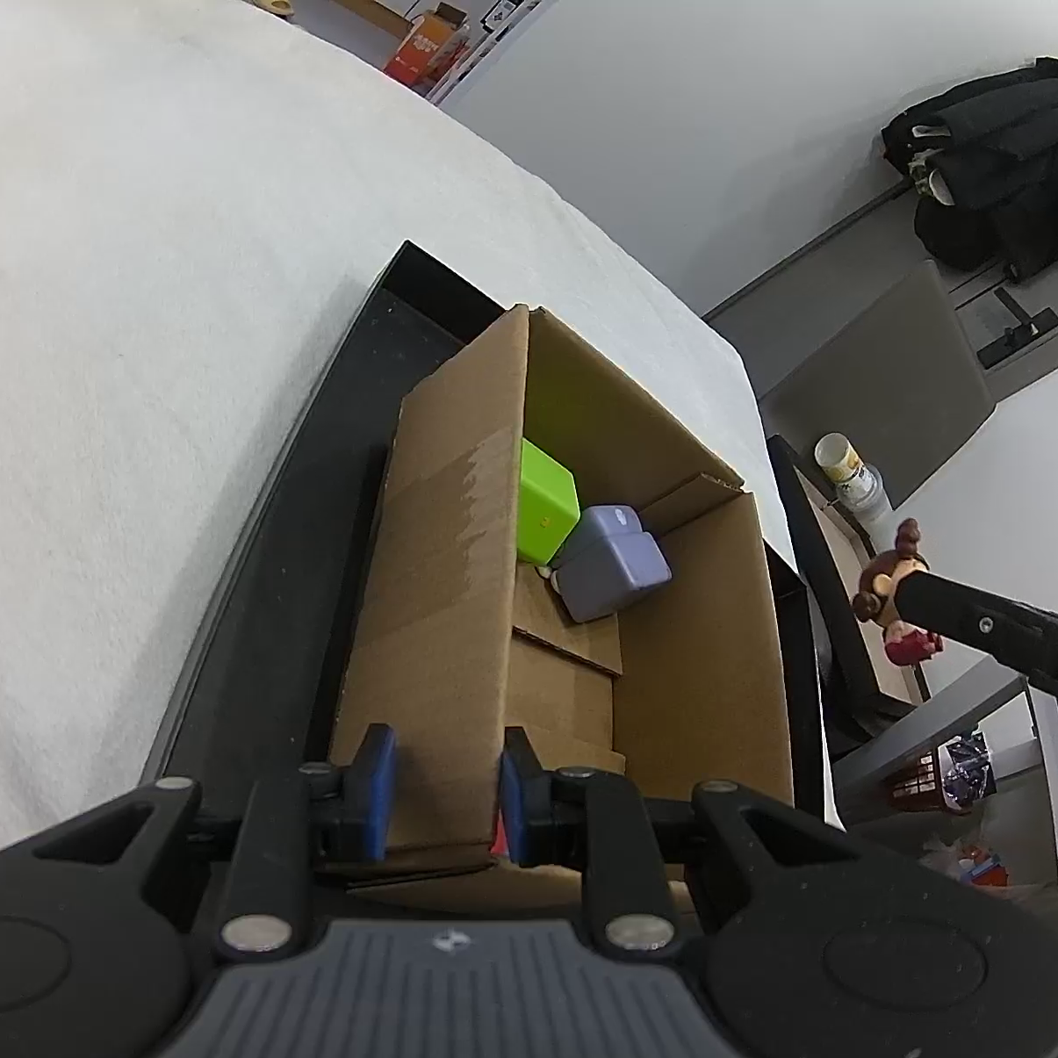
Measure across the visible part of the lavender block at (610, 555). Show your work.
Real span ≈ 5.7 cm
Opposite edges: (553, 590), (649, 532)
Apparent span = √((649 − 553)² + (590 − 532)²) = 112 px
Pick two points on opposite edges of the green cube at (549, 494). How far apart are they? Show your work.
Real span ≈ 4.7 cm
Opposite edges: (546, 563), (551, 456)
Apparent span = √((551 − 546)² + (563 − 456)²) = 107 px
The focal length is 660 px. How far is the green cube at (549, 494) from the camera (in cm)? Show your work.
Depth = focal length × real span ÷ apparent span = 660 × 4.7 ÷ 107 = 29.0 cm
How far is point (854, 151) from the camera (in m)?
1.152
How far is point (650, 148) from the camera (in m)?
1.320
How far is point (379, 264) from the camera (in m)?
0.374
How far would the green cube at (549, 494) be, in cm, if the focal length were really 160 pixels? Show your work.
Depth = focal length × real span ÷ apparent span = 160 × 4.7 ÷ 107 = 7.0 cm
